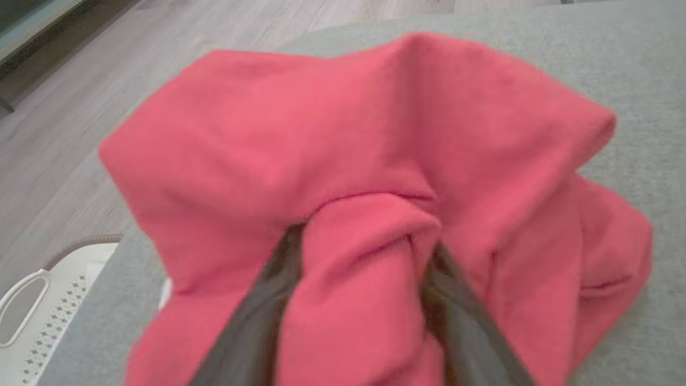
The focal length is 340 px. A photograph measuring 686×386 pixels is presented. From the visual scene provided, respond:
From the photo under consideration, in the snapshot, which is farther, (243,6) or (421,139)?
(243,6)

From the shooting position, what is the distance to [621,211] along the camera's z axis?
0.105 metres

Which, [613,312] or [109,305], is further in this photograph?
[109,305]

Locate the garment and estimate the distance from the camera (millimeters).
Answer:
(365, 144), 93 millimeters

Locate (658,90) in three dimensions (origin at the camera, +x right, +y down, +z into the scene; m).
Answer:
(0.166, -0.054, 0.167)

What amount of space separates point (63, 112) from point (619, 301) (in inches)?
58.60

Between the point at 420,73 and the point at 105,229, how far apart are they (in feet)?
2.865

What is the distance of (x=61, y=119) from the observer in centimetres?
112.0

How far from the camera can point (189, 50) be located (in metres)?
1.226

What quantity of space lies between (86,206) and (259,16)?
0.872 m

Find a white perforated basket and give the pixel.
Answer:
(32, 330)

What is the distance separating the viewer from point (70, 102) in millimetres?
1173

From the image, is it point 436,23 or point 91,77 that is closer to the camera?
point 436,23

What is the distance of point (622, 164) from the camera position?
0.144 m

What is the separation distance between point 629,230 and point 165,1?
1970mm

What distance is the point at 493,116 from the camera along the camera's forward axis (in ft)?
0.310

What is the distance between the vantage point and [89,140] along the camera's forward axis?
3.291ft

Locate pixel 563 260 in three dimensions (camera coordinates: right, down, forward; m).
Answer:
(0.065, 0.020, 0.095)

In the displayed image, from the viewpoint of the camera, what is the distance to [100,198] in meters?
0.837
